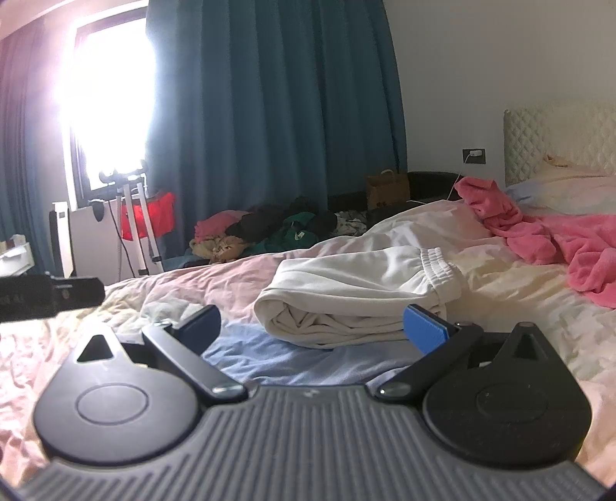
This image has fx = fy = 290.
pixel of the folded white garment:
(358,293)
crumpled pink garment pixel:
(550,238)
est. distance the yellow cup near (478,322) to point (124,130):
No yellow cup in view
